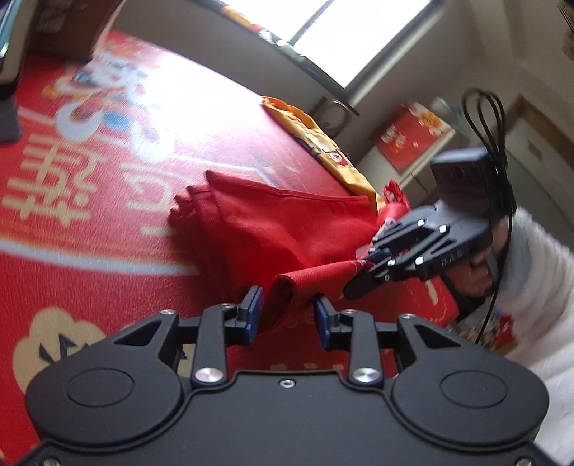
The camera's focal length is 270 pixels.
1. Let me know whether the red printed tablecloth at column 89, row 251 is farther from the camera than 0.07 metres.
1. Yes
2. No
1
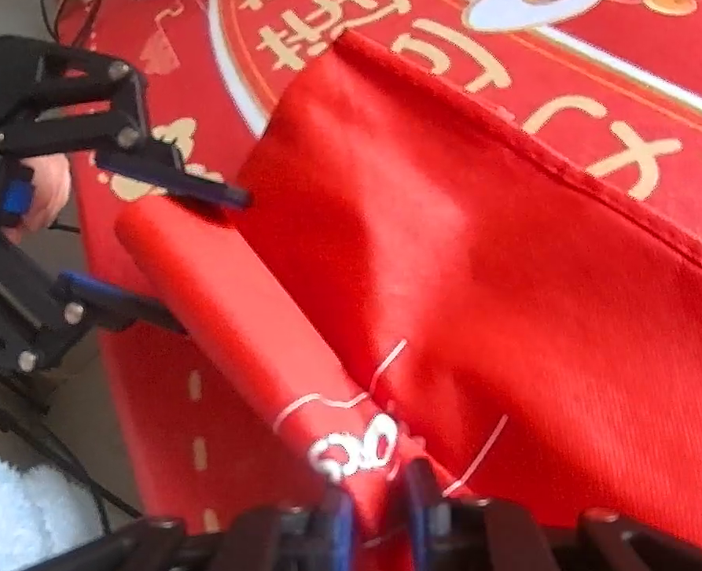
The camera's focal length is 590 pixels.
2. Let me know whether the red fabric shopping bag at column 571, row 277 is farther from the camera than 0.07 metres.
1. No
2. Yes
2
